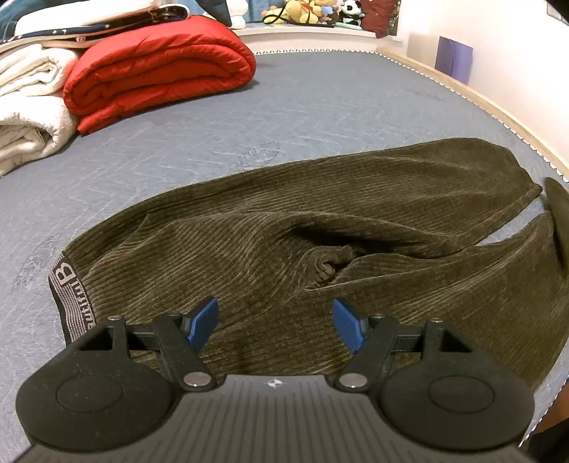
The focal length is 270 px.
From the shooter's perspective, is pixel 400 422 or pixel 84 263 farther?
pixel 84 263

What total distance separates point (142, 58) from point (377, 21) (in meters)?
1.488

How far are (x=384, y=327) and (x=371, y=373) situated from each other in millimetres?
30

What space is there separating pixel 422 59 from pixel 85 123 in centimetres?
187.6

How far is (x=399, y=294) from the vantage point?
24.4 cm

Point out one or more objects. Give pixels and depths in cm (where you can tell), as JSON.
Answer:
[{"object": "bed", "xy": [320, 107]}, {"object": "brown corduroy pants", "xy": [320, 228], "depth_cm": 27.6}, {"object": "folded red quilt", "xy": [160, 71], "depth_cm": 54.2}]

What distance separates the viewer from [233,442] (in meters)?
0.042

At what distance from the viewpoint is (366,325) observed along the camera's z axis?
0.100m

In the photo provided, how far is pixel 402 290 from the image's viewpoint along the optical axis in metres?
0.246

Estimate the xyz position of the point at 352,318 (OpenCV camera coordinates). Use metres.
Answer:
(0.032, 0.033, 0.108)

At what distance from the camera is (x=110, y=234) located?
29.8 centimetres

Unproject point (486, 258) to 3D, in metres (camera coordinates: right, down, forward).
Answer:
(0.273, 0.023, 0.272)

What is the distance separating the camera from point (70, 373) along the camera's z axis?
0.051m

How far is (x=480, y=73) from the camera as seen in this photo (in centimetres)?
101.4

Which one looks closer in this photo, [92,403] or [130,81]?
[92,403]

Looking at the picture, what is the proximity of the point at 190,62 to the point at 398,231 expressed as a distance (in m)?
0.629

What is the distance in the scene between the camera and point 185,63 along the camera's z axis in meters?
0.552

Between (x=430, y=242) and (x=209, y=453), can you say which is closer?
(x=209, y=453)
